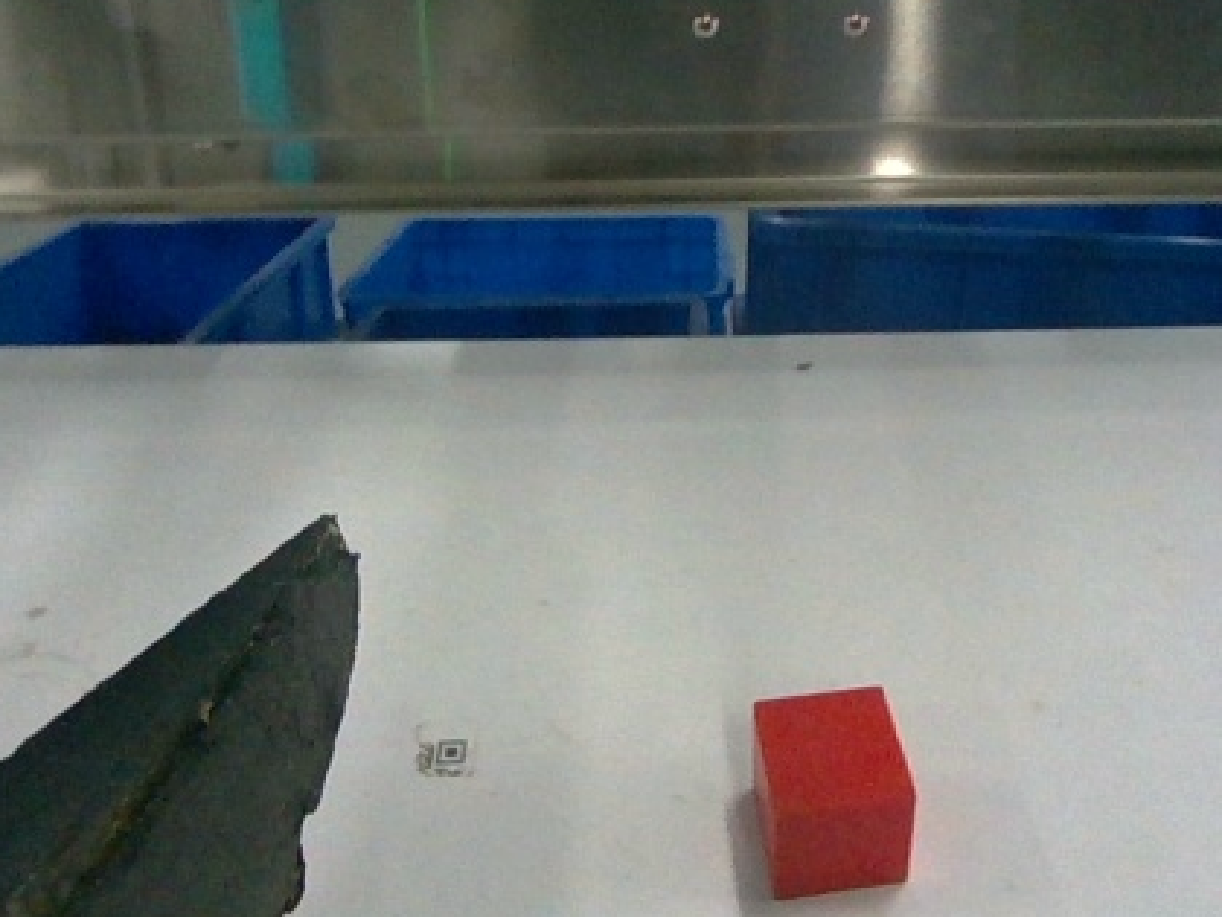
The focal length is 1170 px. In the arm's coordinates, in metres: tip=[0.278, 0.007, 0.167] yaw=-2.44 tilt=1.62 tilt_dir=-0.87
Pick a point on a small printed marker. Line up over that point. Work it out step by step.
Small printed marker: pixel (446, 755)
Going straight down, the gripper lands: below the picture
Offset right in the picture ≈ -0.097 m
Offset up in the picture ≈ 0.161 m
Picture right, in the arm's axes = (cos(yaw), sin(yaw)) = (cos(-2.44), sin(-2.44)) = (-0.764, -0.645)
Picture up, in the arm's axes = (-sin(yaw), cos(yaw)) = (0.645, -0.764)
Move = offset right · picture right + offset up · picture up = -0.097 · (-0.764, -0.645) + 0.161 · (0.645, -0.764) = (0.178, -0.060) m
Goal = tip + move = (0.278, 0.007) + (0.178, -0.060) = (0.456, -0.053) m
Distance to move = √(0.178² + (-0.060)²) = 0.188 m
Lined up before the move (within 0.02 m)? 0.188 ≥ 0.02, so no
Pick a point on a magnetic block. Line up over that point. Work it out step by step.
Magnetic block: pixel (827, 790)
Going straight down, the gripper lands: below the picture
Offset right in the picture ≈ 0.010 m
Offset up in the picture ≈ 0.119 m
Picture right, in the arm's axes = (cos(yaw), sin(yaw)) = (cos(-2.44), sin(-2.44)) = (-0.764, -0.645)
Picture up, in the arm's axes = (-sin(yaw), cos(yaw)) = (0.645, -0.764)
Move = offset right · picture right + offset up · picture up = 0.010 · (-0.764, -0.645) + 0.119 · (0.645, -0.764) = (0.069, -0.097) m
Goal = tip + move = (0.278, 0.007) + (0.069, -0.097) = (0.347, -0.090) m
Distance to move = √(0.069² + (-0.097)²) = 0.119 m
Lined up before the move (within 0.02 m)? 0.119 ≥ 0.02, so no
